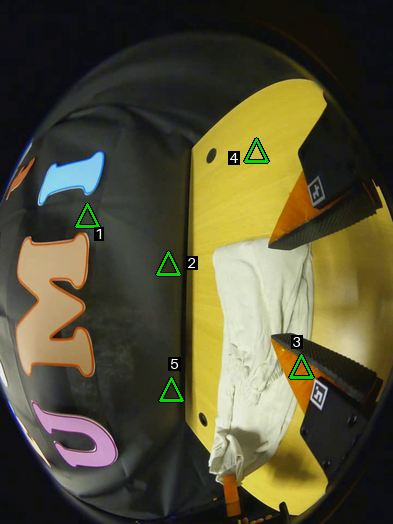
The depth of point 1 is 0.394 metres.
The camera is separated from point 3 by 0.078 metres.
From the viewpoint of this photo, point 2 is 0.527 metres away.
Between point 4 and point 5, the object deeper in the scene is point 5.
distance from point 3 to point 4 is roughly 0.427 metres
